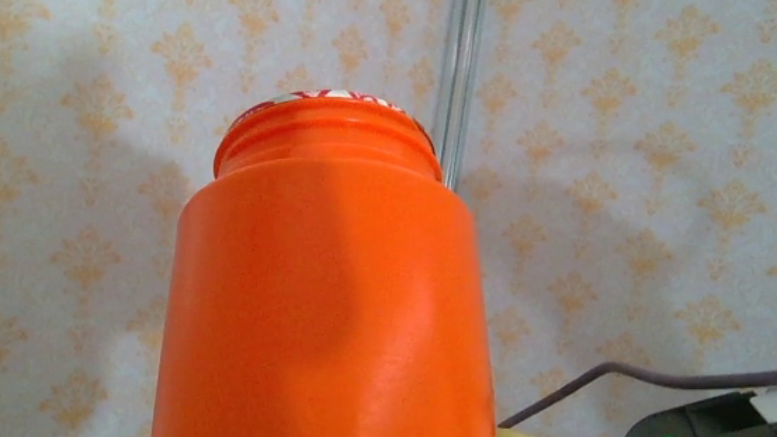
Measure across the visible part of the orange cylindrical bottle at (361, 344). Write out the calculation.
Actual size ≈ 4.6 cm
Edge pixels: (163, 344), (486, 344)
Size in pixels = 486 − 163 = 323 px
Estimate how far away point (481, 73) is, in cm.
75.6
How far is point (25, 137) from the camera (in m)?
0.41
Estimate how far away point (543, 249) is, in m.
0.71
